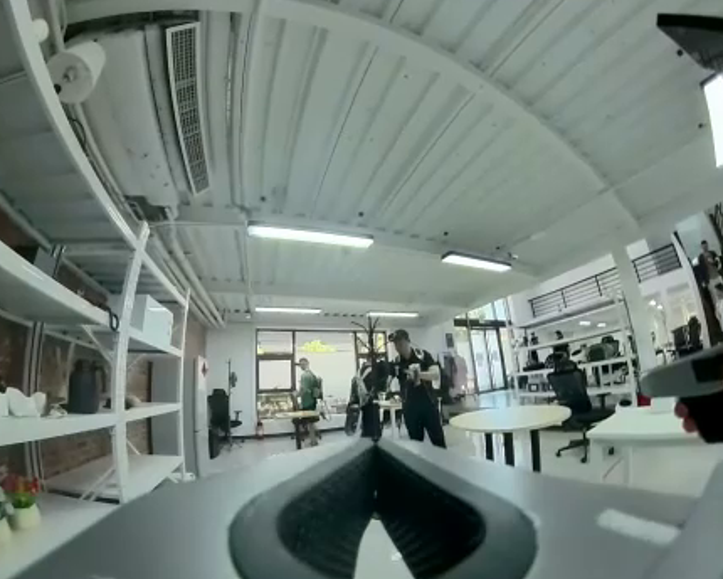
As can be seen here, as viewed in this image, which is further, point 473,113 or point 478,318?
point 478,318

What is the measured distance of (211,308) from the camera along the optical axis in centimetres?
392.2

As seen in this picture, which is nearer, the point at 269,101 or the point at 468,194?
the point at 269,101

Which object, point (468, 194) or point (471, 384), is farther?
point (471, 384)

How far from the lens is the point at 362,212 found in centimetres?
264.3

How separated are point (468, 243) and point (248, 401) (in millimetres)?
4798

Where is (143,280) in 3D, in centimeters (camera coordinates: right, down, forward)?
(-140.6, -9.2, 137.8)

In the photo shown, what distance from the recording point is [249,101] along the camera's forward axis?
121.7 centimetres

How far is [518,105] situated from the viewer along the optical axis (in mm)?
1267

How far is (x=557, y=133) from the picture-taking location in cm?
148.1

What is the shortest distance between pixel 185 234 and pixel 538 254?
501.2 centimetres

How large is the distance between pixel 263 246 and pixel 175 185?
4.990ft

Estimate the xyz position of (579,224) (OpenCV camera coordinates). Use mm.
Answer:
(2905, -952, 2748)

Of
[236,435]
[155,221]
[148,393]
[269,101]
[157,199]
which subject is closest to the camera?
[269,101]

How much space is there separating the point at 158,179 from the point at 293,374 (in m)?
4.16

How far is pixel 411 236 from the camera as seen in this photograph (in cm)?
308.5

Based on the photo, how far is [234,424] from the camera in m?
4.26

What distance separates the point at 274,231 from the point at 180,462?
197.7 centimetres

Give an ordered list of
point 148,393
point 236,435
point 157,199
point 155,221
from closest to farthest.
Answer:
1. point 157,199
2. point 155,221
3. point 148,393
4. point 236,435

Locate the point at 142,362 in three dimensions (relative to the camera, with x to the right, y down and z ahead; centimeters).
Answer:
(-227.4, 69.2, 210.0)

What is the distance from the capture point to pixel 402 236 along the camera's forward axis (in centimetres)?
303.3

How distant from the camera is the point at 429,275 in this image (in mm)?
4226

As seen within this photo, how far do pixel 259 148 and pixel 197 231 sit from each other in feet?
4.70
